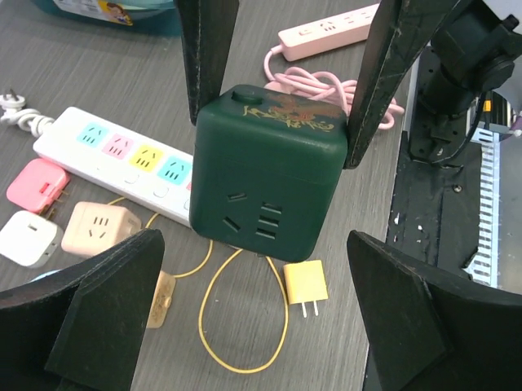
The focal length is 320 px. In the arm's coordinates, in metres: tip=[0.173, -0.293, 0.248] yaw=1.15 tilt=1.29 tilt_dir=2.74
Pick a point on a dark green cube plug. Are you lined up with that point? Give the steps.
Dark green cube plug: pixel (271, 152)
Going straight down, the gripper lands at: (254, 236)
Gap right in the picture: about 0.009 m
Gap up in the picture: about 0.016 m
Picture right, in the arm's axes = (cos(yaw), sin(yaw)) = (cos(1.15), sin(1.15)) = (0.408, 0.913)
Picture up, in the arm's axes = (-sin(yaw), cos(yaw)) = (-0.913, 0.408)
Move = gap right * picture right + gap up * picture up = 0.009 * (0.408, 0.913) + 0.016 * (-0.913, 0.408) = (-0.011, 0.015) m
New position = tip + move = (0.173, -0.293) + (-0.011, 0.015) = (0.162, -0.278) m
Distance to move = sqrt((-0.011)^2 + 0.015^2) = 0.019 m
Lined up (within 0.02 m)? 0.019 < 0.02, so yes
